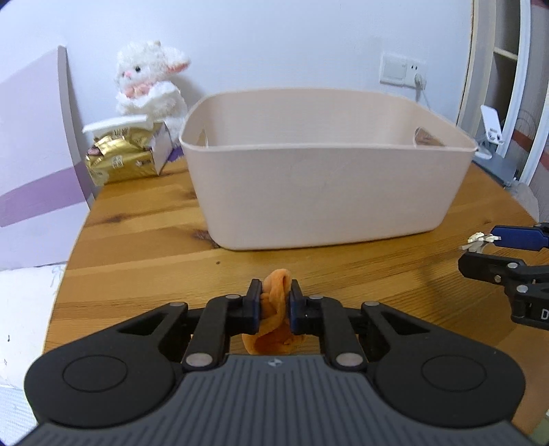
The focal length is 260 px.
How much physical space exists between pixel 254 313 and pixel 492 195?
0.48 metres

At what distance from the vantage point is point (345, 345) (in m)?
0.07

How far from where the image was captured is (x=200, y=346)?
0.218 ft

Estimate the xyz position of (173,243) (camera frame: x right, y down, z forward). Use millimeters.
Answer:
(-115, 21, 273)

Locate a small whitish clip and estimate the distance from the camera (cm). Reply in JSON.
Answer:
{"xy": [477, 240], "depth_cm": 15.9}

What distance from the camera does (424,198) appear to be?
0.686ft

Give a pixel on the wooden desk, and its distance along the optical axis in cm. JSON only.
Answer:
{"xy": [137, 271], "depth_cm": 24.2}

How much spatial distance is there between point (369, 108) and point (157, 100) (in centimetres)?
36.3

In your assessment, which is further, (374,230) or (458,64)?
(458,64)

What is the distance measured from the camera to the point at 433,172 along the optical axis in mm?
187

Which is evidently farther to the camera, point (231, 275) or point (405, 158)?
point (231, 275)

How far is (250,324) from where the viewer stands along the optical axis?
0.329 feet

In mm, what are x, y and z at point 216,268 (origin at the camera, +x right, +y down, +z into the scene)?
(-59, 43, 247)

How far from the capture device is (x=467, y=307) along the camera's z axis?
0.20 meters

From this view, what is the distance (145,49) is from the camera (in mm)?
354

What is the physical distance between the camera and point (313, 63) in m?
0.54

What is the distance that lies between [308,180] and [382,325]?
0.12 meters

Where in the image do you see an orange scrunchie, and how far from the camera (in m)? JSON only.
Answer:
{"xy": [275, 298], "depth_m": 0.125}

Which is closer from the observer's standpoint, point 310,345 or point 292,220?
point 310,345

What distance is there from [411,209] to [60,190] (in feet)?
2.27

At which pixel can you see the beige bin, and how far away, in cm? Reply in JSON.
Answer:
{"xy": [326, 192], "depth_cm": 19.1}
